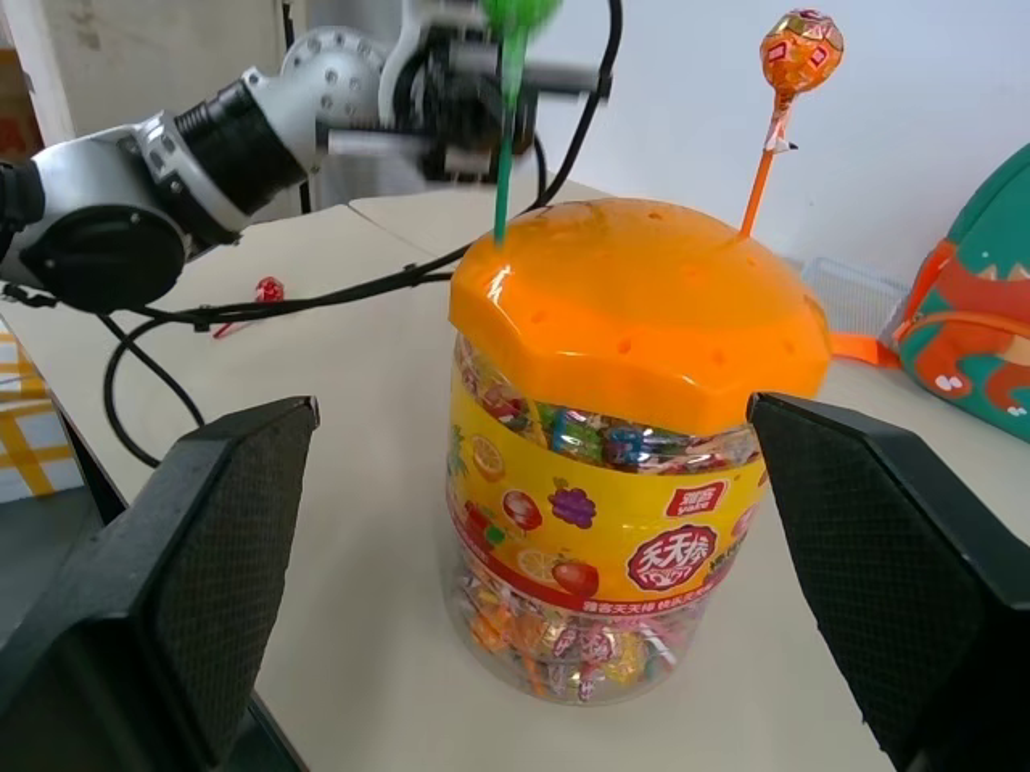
The camera sees the holed orange lid at a depth of 20.0 centimeters.
The true width of the holed orange lid is 13.3 centimeters.
